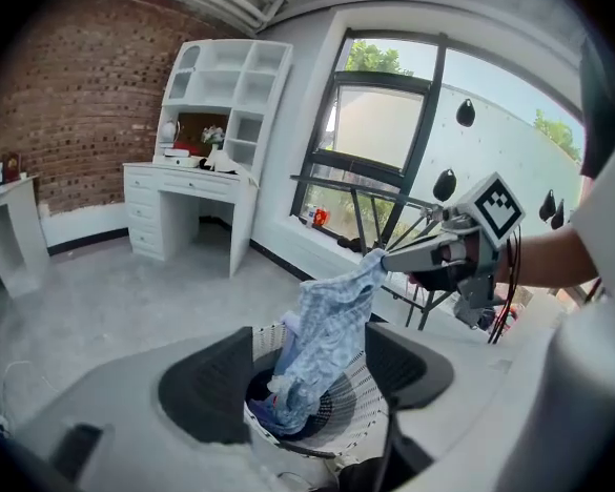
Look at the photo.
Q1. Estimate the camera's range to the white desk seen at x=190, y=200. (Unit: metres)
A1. around 1.260 m

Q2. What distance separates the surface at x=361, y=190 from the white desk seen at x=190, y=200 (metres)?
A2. around 1.480 m

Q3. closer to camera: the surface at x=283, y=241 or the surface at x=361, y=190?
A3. the surface at x=361, y=190

